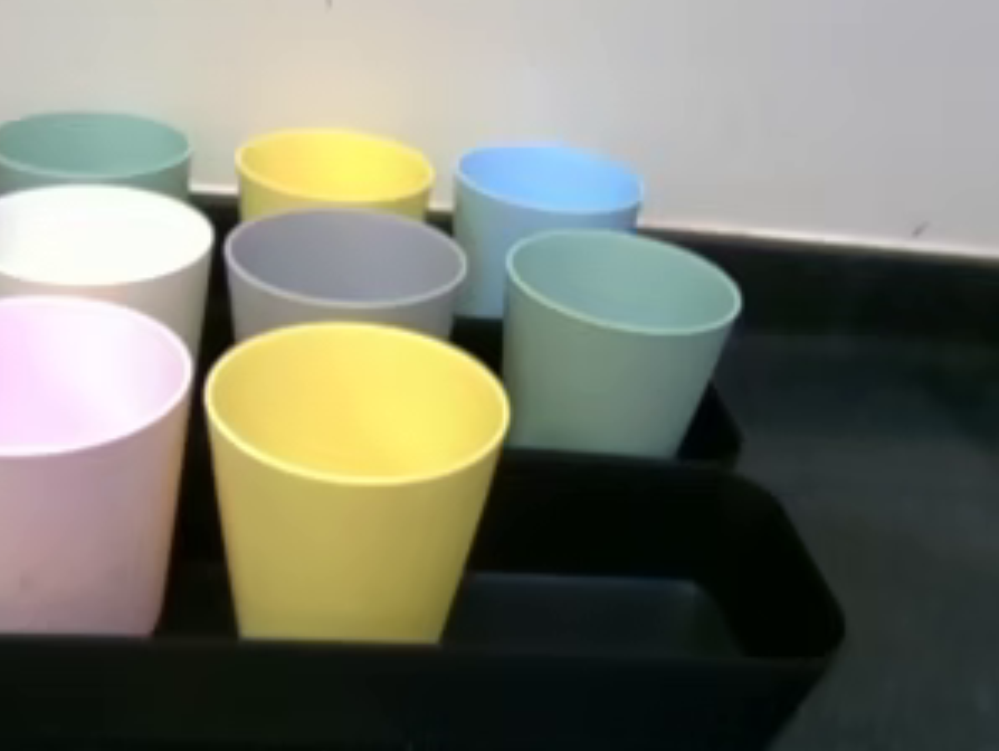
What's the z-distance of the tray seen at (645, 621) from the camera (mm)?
336 mm.
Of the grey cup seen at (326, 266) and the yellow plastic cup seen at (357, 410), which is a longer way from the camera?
The grey cup.
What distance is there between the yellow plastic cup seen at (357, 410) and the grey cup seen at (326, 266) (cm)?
7 cm.
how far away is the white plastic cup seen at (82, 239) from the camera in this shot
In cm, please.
34 cm.
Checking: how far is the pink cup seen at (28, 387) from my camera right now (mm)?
279 mm.
